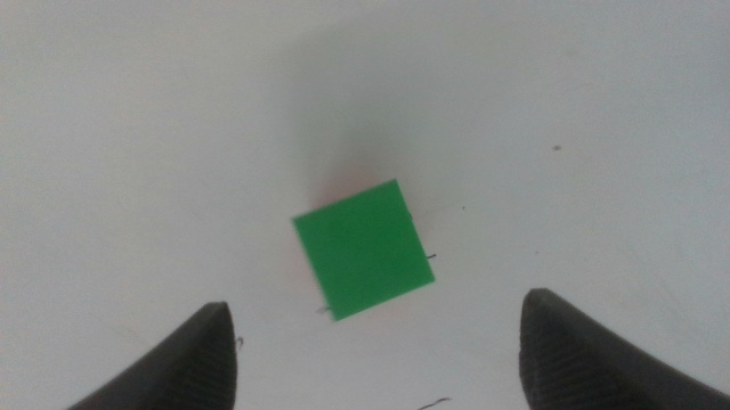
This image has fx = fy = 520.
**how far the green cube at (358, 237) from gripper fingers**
Roughly 9 centimetres.

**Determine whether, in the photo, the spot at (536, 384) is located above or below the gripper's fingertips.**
Below.

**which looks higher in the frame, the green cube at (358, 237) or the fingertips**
The green cube at (358, 237).

